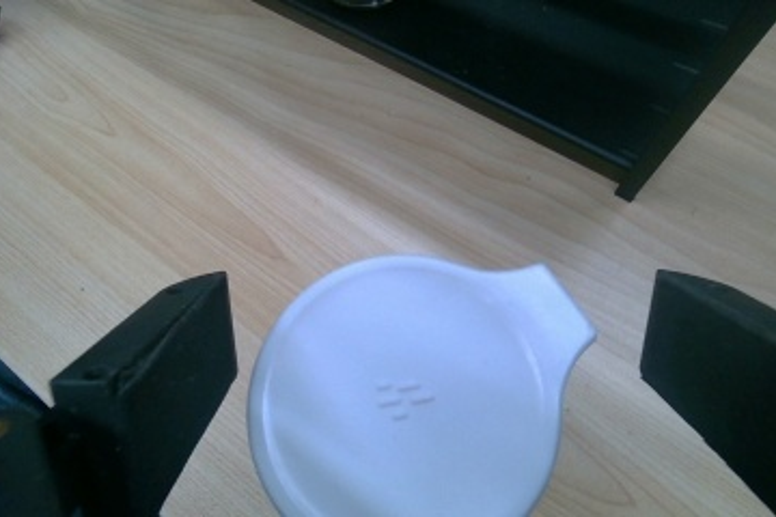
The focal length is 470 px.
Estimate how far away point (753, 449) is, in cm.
6.9
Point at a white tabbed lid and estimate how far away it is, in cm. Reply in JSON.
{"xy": [406, 388], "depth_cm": 8.9}
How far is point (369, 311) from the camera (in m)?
0.096
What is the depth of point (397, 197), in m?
0.261
